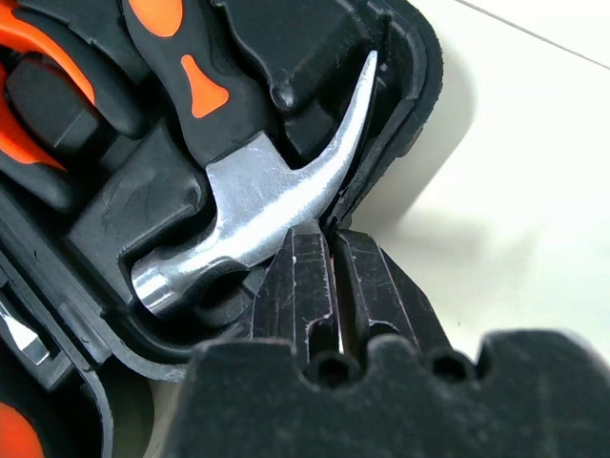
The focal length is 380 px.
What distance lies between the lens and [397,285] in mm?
72

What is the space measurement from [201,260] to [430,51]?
9.0cm

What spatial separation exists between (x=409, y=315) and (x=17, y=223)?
12.8cm

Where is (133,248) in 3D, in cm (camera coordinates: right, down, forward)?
(-5.4, 0.7, 12.1)

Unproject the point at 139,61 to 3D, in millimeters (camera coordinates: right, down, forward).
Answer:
(-56, -57, 130)

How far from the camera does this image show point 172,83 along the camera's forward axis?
4.76 inches

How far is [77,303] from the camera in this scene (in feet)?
0.39

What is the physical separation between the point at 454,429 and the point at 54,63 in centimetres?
16.3

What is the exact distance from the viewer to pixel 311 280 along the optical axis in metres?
0.07

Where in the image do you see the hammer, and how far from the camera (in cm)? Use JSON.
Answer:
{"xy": [258, 195], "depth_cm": 11.1}

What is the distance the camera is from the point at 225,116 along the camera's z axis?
116mm

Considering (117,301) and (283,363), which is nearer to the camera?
(283,363)

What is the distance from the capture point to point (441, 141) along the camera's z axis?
0.13 metres

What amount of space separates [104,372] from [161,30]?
110 mm

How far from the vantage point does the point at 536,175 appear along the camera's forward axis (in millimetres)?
120

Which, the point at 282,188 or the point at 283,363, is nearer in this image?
the point at 283,363

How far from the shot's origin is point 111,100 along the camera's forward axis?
0.412ft
